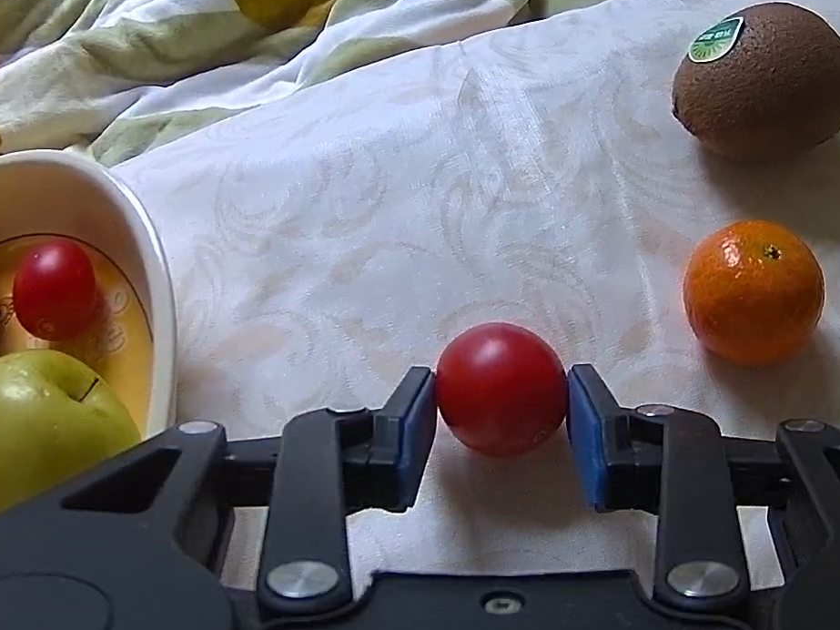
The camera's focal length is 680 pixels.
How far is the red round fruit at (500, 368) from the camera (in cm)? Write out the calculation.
Physical span ≈ 2.9 cm
Endpoints: (498, 322), (504, 455)
Apparent span = sqrt((504 - 498)^2 + (455 - 322)^2) = 133 px
Distance = focal length * physical span / apparent span = 680 * 2.9 / 133 = 14.8 cm
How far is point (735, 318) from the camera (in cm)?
15.6
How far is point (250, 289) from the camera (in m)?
0.197
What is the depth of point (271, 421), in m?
0.172
